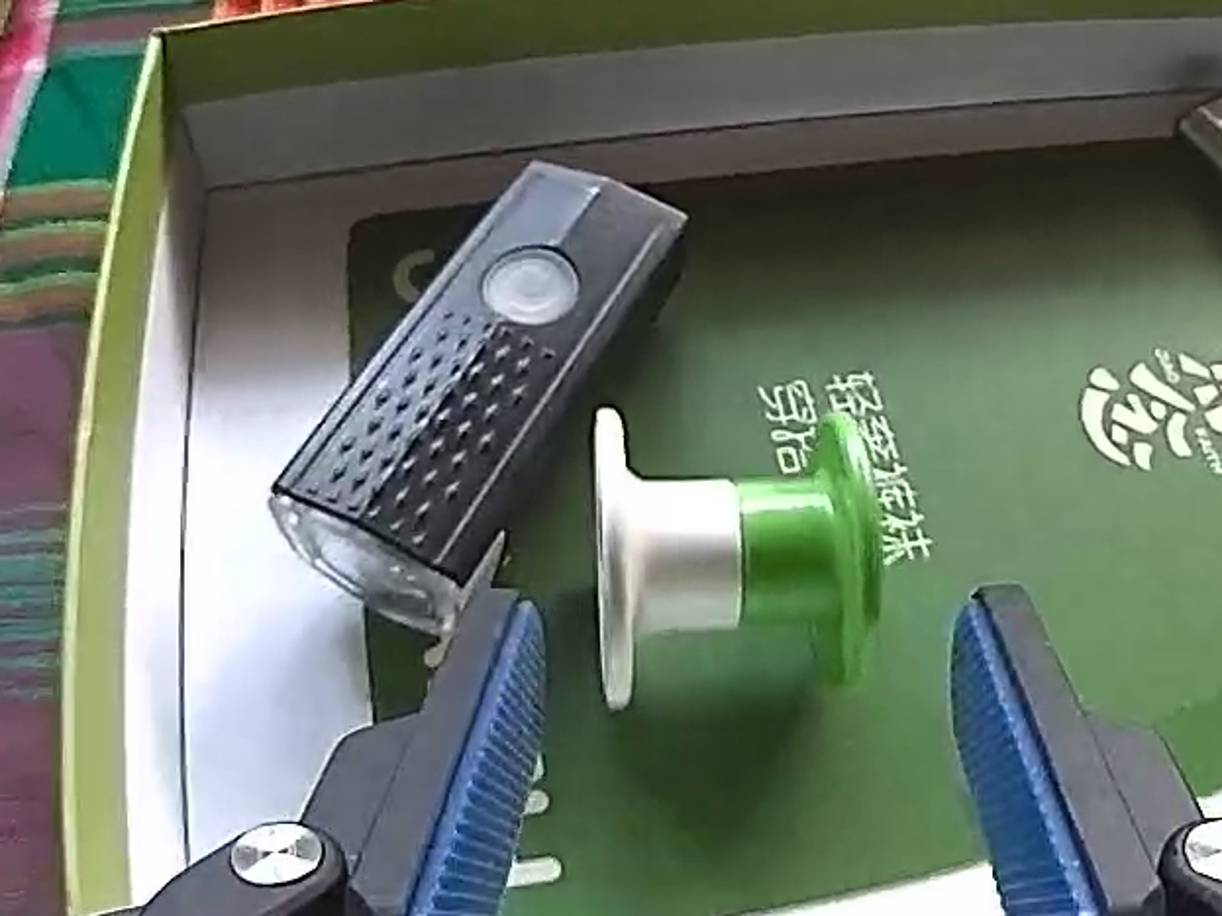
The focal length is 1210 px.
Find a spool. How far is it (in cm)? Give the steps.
Location: (693, 556)
Edge pixels: (596, 560), (882, 552)
Span in pixels = sqrt((882 - 596)^2 + (560 - 552)^2) = 286 px
Physical span: about 3.1 cm
Distance from the camera = focal length * physical span / span in pixels = 1210 * 3.1 / 286 = 13.1 cm
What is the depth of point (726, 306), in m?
0.186
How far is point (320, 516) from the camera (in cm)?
13.3
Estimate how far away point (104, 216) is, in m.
0.188
